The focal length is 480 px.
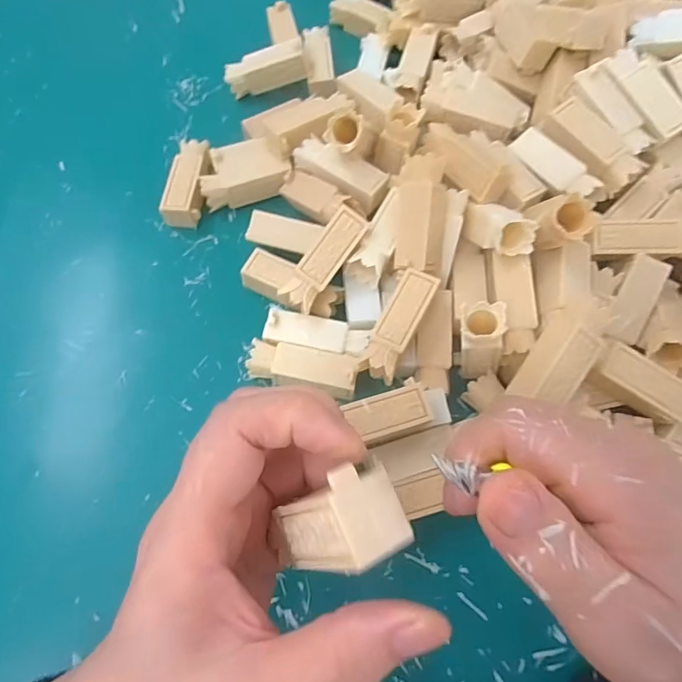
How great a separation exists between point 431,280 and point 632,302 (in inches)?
4.43

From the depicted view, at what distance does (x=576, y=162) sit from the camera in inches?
11.47

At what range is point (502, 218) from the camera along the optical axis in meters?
0.263

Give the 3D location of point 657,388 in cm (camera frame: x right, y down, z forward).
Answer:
(15.7, 2.3, 24.9)

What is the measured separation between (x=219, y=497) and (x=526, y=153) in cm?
28.2

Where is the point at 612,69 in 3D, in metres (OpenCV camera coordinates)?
(0.162, -0.163, 0.298)

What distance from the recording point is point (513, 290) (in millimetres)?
266

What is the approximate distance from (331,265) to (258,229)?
0.204 feet

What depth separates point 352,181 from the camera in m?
0.296

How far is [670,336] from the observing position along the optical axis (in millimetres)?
259

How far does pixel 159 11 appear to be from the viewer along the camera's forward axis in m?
0.411

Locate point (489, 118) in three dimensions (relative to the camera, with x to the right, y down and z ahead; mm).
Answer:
(95, -143, 315)

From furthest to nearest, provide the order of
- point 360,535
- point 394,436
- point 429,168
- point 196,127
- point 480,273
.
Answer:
point 196,127, point 480,273, point 429,168, point 394,436, point 360,535

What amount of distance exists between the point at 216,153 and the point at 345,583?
0.276 m

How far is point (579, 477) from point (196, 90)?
0.380 meters

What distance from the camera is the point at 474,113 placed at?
316 millimetres

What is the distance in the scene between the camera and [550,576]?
0.124 metres

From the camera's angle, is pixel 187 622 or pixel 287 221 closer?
pixel 187 622

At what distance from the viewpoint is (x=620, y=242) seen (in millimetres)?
276

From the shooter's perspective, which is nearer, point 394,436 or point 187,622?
point 187,622

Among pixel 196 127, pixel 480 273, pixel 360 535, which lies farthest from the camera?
pixel 196 127
